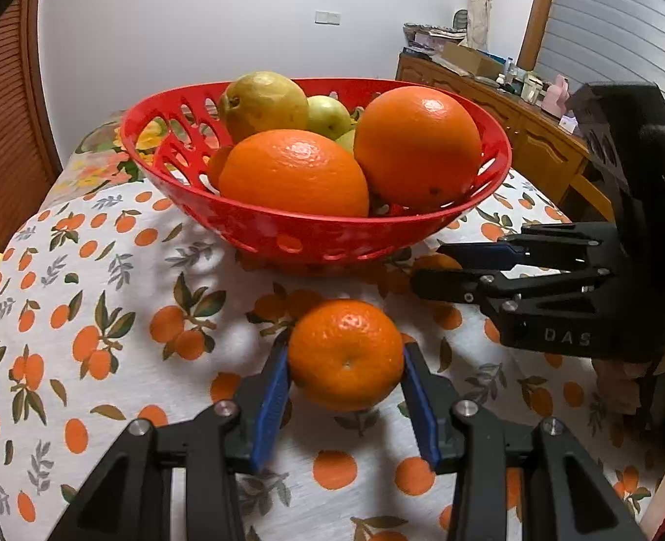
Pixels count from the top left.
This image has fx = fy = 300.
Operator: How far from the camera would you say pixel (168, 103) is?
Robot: I'd say 0.172 meters.
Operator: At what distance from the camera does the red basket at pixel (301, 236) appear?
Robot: Around 0.111 meters.
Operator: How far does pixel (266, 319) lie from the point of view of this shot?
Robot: 0.174 meters or so.
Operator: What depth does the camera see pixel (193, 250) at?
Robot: Roughly 0.206 meters from the viewpoint.
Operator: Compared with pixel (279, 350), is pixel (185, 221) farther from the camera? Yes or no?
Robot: Yes.
